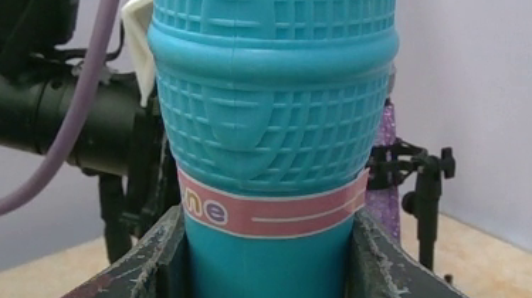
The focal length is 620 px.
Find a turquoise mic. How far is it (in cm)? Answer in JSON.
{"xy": [270, 36], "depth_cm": 9.6}
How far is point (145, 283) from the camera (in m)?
0.096
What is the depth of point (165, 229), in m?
0.125
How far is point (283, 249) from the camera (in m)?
0.113
